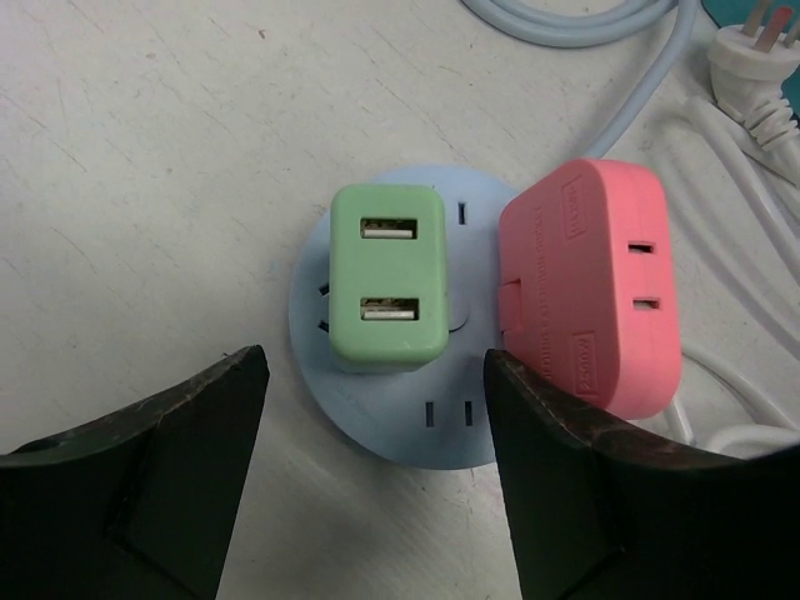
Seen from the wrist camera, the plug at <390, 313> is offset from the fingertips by 0.5 cm to the right.
